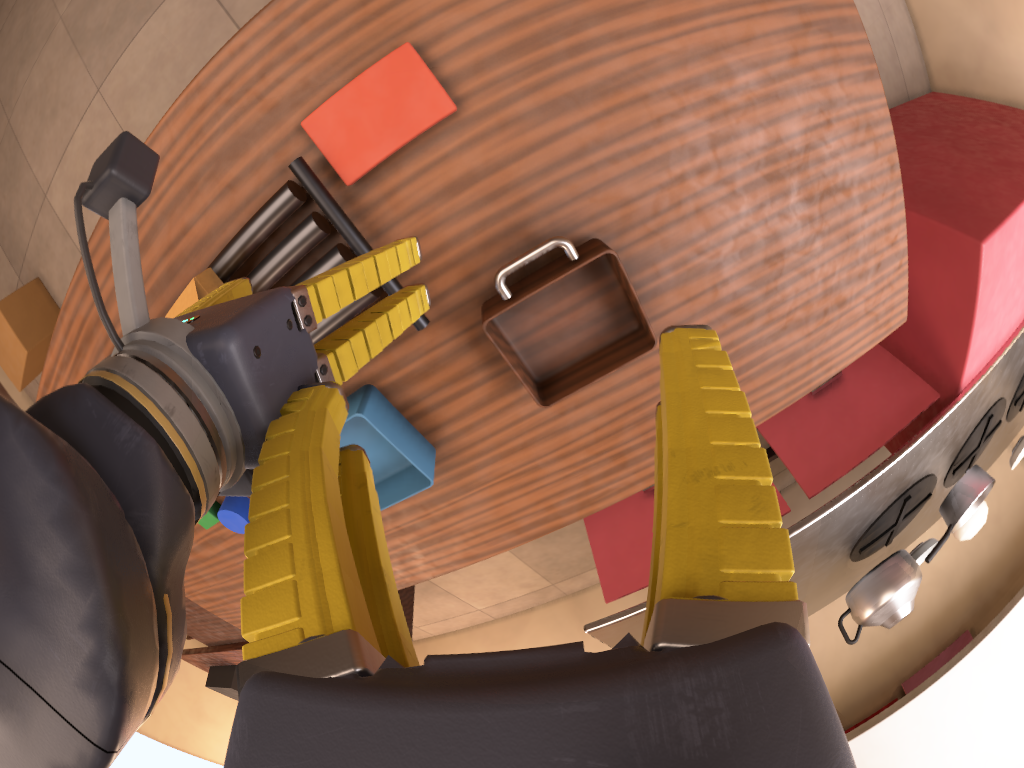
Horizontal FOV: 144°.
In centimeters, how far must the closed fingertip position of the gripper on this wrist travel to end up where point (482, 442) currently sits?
36.8

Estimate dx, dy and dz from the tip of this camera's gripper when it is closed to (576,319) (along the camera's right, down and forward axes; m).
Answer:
(0.071, -0.076, 0.276)

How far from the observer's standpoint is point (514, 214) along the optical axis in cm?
35.9

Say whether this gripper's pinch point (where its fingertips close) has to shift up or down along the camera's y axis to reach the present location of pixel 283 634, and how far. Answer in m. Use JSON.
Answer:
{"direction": "down", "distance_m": 0.036}

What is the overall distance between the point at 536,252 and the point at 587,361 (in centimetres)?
14.8

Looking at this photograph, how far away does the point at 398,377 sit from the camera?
0.445 metres

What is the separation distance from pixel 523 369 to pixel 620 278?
5.47 inches

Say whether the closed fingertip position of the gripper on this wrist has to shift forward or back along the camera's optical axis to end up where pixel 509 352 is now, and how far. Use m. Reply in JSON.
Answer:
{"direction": "forward", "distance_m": 0.266}

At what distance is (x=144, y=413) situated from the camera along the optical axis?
85 millimetres

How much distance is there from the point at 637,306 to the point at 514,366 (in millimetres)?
134

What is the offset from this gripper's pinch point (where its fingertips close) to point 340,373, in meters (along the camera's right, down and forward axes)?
(-0.072, -0.012, 0.022)

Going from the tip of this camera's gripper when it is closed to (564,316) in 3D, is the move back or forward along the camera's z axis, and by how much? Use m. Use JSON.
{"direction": "forward", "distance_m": 0.273}

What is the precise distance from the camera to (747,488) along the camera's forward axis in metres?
0.068

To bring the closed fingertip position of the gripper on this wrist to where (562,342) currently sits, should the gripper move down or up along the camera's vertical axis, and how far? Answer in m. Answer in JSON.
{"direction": "up", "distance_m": 0.053}

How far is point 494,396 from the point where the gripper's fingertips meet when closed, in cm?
32.4

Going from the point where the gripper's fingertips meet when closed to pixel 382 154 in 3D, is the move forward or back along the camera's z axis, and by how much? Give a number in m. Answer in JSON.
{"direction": "forward", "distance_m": 0.157}

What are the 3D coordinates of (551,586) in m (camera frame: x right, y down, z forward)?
(0.243, 1.246, 2.291)

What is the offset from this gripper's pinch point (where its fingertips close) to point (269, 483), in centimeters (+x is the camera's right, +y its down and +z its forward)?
(-6.0, 1.8, -5.6)

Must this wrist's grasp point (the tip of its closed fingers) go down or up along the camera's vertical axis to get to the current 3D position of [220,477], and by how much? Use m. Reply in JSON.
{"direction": "down", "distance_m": 0.023}

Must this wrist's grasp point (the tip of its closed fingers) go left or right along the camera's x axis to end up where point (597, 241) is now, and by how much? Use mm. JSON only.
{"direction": "right", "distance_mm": 84}
